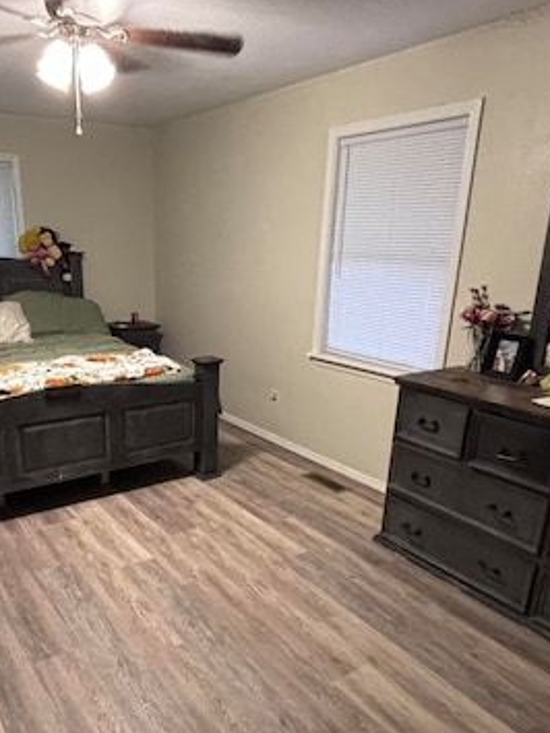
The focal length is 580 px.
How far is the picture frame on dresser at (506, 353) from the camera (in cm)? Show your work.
Edge pixels: (482, 355), (532, 355)
Real size ≈ 22.7 cm
Size in pixels = 532 − 482 = 50 px
Distance from the camera = focal length × real size / size in pixels = 580 × 22.7 / 50 = 263.3 cm
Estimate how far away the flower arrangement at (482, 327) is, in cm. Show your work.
Edge pixels: (514, 310), (467, 364)
Real size ≈ 33.5 cm
Size in pixels = √((514 − 467)² + (364 − 310)²) = 72 px
Distance from the camera = focal length × real size / size in pixels = 580 × 33.5 / 72 = 269.9 cm
